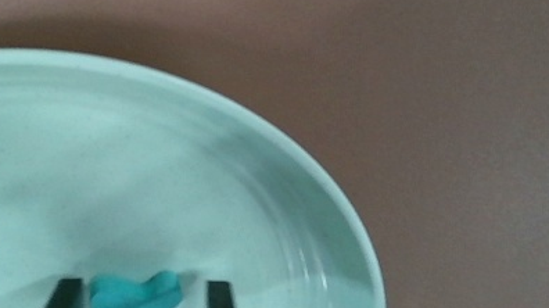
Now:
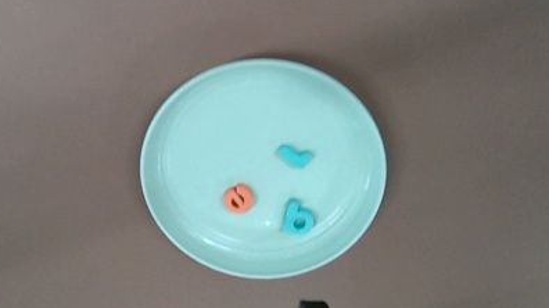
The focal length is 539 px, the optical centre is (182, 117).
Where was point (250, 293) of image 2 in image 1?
out of view
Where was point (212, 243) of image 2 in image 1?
out of view
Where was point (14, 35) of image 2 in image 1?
out of view
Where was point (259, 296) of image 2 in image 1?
out of view
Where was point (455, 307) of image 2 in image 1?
out of view
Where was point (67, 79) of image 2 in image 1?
out of view
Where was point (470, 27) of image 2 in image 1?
out of view
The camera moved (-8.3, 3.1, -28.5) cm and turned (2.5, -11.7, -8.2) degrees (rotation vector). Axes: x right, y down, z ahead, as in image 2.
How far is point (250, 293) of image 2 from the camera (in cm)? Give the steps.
In image 1: out of view, so can't triangulate
Depth by eye ≈ 51.2 cm
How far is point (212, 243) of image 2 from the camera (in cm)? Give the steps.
In image 1: out of view, so can't triangulate
Depth by eye ≈ 48.6 cm
